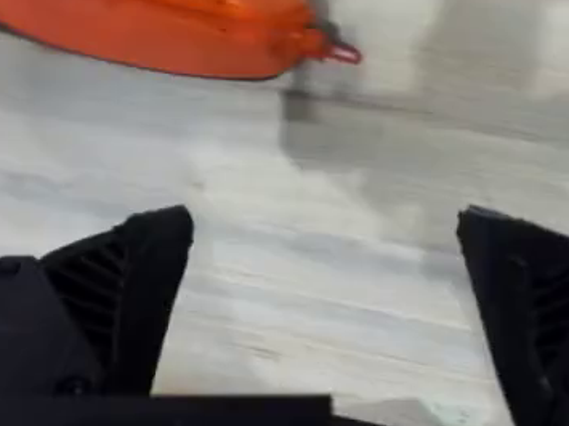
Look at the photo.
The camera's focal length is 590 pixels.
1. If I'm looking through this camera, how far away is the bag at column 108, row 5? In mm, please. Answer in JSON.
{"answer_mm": 309}
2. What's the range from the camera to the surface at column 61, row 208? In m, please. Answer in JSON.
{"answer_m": 0.447}
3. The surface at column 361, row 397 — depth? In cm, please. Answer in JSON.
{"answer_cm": 46.1}
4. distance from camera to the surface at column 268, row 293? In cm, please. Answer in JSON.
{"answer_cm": 44.3}
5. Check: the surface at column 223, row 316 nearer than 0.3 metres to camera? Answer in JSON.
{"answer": false}
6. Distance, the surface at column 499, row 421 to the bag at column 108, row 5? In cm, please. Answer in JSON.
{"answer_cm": 39.6}
